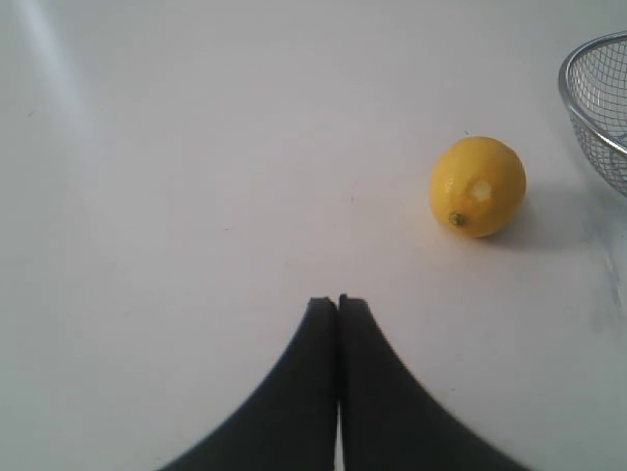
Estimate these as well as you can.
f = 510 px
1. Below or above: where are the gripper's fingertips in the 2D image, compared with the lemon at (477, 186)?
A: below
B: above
A
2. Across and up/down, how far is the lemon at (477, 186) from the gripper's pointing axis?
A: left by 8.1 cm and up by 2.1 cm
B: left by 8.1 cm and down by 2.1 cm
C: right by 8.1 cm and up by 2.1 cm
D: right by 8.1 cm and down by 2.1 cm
D
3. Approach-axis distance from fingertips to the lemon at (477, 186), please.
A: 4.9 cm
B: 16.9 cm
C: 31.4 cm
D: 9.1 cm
B
